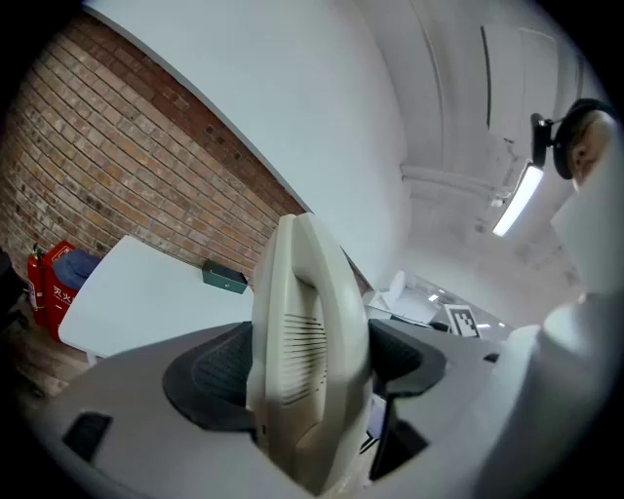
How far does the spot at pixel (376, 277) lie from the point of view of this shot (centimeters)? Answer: about 256.2 cm
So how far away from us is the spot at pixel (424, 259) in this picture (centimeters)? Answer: about 268.3 cm
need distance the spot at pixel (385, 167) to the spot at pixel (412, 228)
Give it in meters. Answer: about 2.385 m
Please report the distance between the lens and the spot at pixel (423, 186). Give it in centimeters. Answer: about 197.6 cm
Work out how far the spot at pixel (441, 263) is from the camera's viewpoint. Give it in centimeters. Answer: about 245.8 cm
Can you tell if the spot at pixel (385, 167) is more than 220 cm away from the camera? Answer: no
